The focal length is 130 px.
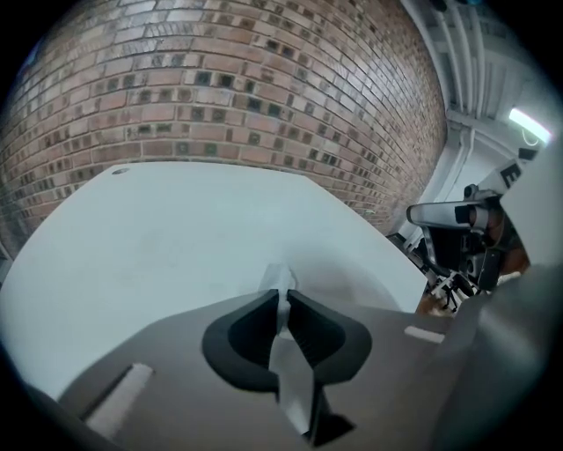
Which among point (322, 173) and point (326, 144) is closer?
point (326, 144)

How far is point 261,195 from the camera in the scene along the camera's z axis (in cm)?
30.6

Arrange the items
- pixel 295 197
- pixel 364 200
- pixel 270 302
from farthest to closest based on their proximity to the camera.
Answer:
pixel 364 200 → pixel 295 197 → pixel 270 302

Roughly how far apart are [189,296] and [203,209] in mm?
152

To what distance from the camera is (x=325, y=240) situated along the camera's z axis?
0.230m

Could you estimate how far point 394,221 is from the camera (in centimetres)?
179.3

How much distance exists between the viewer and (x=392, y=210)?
1463 mm

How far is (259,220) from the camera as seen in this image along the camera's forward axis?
22.7 cm

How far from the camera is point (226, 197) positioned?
0.848ft

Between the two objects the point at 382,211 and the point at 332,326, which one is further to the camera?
the point at 382,211

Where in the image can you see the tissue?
[277,275]

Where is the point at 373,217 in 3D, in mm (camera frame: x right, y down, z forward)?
(1006, -91, 1282)

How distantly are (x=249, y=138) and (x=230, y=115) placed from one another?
0.107m

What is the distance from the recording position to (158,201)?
0.190m

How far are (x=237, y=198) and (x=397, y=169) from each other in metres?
1.444

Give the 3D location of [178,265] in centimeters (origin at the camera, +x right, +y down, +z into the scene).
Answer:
(-11.3, 4.4, 12.1)

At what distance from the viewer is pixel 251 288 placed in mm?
129

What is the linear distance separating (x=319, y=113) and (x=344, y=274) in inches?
24.58
